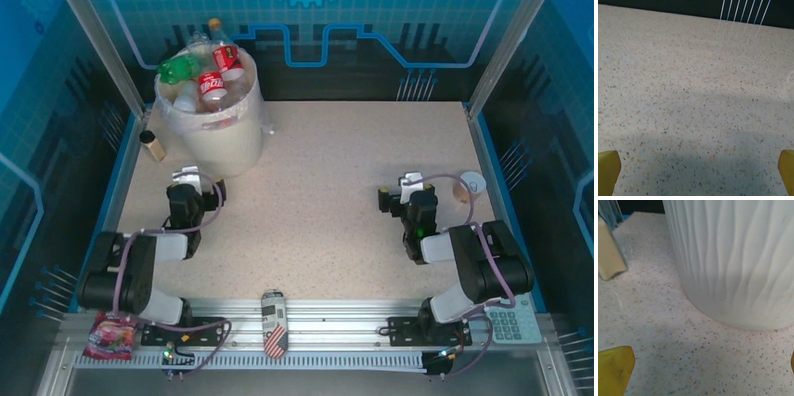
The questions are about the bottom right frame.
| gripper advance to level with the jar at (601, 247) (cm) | 15.1 |
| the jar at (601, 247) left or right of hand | left |
